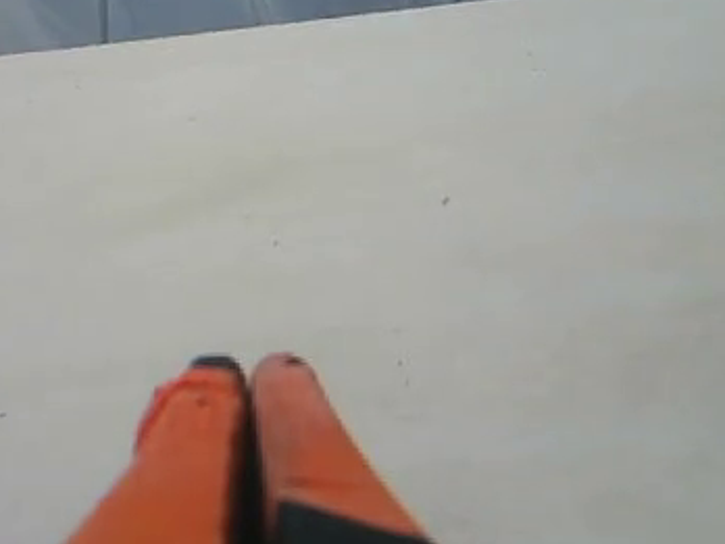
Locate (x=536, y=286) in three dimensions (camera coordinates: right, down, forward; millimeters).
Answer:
(71, 5, 438)

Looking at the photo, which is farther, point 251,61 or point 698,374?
point 251,61

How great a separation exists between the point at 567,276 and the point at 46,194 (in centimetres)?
26.3

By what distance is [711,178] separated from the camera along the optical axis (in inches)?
19.44

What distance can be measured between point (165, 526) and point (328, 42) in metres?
0.591

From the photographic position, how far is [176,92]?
0.605 metres

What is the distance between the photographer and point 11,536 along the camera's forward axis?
0.348m

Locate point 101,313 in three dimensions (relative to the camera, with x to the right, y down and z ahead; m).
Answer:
(-0.113, 0.019, 0.439)

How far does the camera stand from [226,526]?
83 mm

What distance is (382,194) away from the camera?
0.500 m

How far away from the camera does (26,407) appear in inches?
15.60

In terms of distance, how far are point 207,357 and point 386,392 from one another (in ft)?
0.238

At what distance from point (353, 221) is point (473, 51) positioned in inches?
7.48

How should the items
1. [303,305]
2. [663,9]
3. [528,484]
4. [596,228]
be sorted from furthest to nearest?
[663,9]
[596,228]
[303,305]
[528,484]

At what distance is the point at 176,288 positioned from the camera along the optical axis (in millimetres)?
450

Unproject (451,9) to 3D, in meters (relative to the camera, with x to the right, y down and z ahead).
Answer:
(0.059, -0.173, 0.673)

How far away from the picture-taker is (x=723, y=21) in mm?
627

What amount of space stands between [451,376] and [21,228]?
0.759 feet

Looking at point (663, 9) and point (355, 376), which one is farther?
point (663, 9)

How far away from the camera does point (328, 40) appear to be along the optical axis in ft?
2.128

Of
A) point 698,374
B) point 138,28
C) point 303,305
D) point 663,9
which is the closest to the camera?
point 698,374

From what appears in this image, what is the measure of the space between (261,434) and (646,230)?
39.1cm

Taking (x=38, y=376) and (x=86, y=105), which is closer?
(x=38, y=376)
